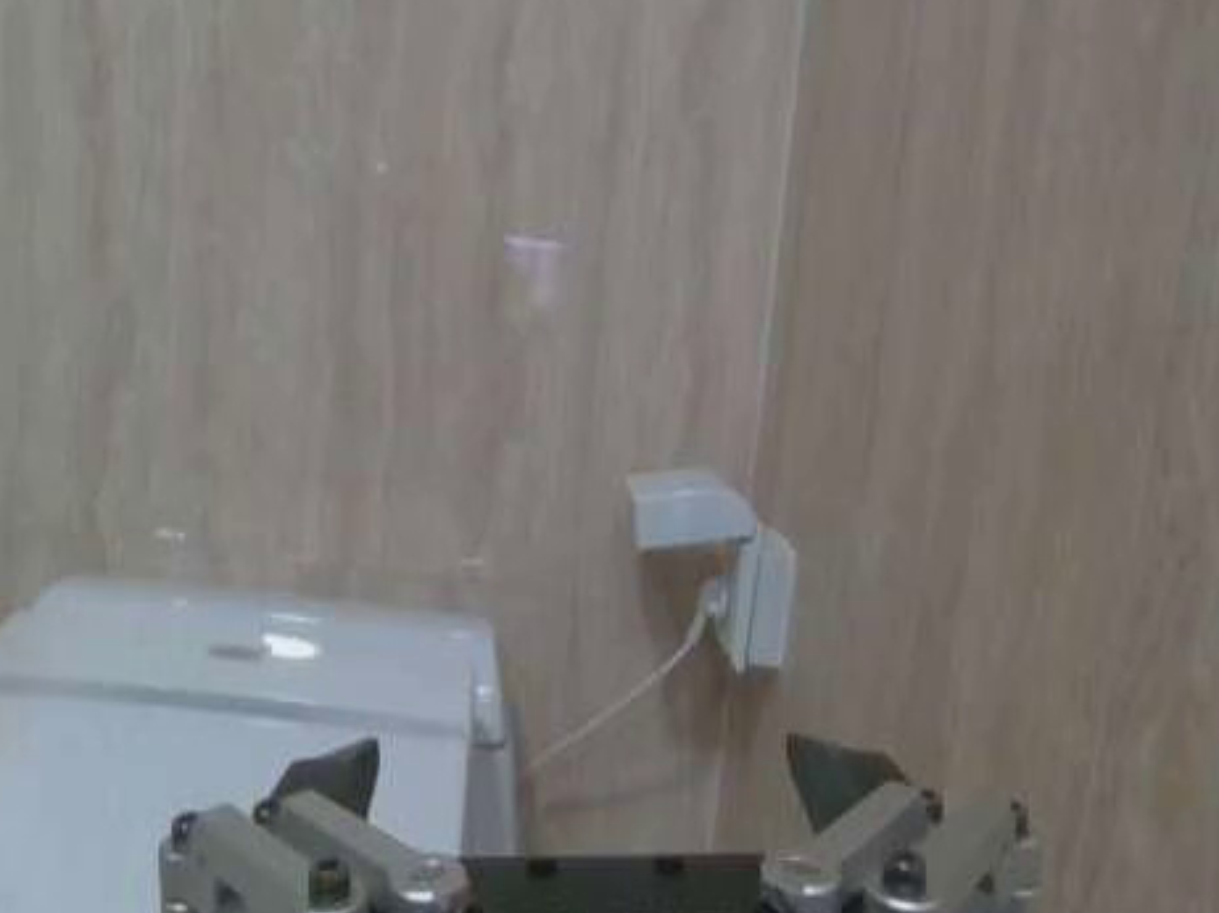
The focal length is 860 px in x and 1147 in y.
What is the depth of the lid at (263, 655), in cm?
68.5
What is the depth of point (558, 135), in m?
0.89
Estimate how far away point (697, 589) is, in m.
0.96
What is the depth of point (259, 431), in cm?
90.5
